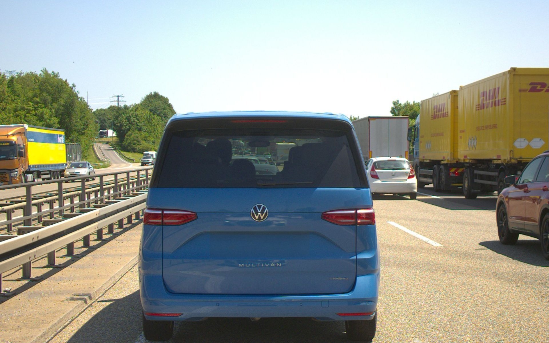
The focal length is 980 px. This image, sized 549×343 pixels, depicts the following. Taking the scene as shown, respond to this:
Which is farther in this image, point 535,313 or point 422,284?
point 422,284

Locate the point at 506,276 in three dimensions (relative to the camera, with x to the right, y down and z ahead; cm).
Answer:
(301, 139, 1264)

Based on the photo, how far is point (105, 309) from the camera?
981 cm

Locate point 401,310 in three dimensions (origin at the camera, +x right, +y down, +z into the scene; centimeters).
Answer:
(129, 141, 980)

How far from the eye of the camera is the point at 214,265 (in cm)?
718

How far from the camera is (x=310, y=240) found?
7.23 meters

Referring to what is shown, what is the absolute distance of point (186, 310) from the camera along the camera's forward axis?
7111mm

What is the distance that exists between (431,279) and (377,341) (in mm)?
4955

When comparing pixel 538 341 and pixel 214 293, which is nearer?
pixel 214 293

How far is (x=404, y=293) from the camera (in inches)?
432

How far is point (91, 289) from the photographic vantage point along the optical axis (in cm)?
1084

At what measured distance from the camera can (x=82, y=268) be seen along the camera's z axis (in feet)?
41.5

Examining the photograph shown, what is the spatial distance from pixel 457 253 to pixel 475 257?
587mm

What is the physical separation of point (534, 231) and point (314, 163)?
29.7 ft

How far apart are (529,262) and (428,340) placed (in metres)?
6.67

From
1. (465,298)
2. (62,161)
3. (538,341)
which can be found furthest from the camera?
(62,161)

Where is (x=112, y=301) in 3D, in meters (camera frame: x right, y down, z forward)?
(-1.70, 1.41, 10.37)

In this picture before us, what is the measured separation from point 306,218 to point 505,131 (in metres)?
23.7

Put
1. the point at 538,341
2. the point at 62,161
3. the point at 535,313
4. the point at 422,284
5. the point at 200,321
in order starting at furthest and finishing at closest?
the point at 62,161, the point at 422,284, the point at 535,313, the point at 538,341, the point at 200,321

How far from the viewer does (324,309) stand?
7127 millimetres

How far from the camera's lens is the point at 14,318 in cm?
876

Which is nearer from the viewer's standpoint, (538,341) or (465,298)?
(538,341)

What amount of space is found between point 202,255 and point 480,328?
2916mm
